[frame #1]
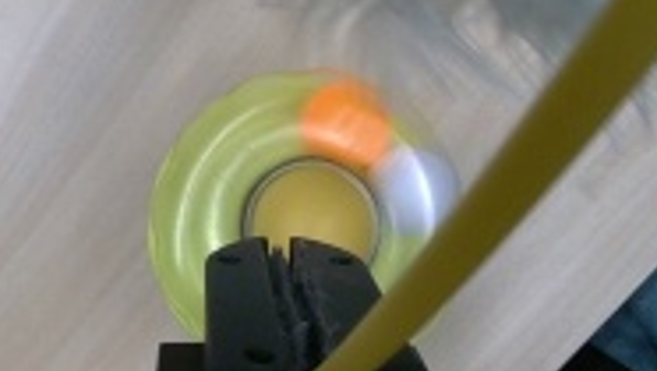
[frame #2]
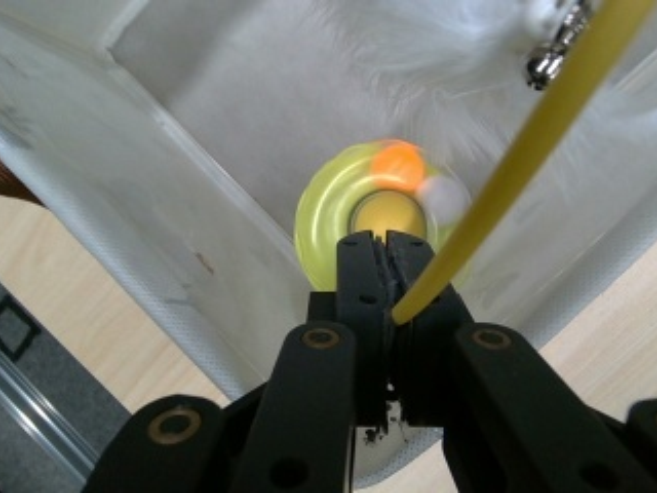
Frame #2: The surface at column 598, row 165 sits 28.3 cm from the camera.
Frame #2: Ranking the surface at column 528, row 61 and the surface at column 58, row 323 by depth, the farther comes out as the surface at column 58, row 323.
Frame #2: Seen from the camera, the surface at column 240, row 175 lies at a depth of 31.6 cm.
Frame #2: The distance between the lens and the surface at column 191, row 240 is 18.2 cm.
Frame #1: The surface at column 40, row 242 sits 29.0 cm from the camera.
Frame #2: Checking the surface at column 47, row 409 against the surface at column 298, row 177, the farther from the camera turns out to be the surface at column 47, row 409.
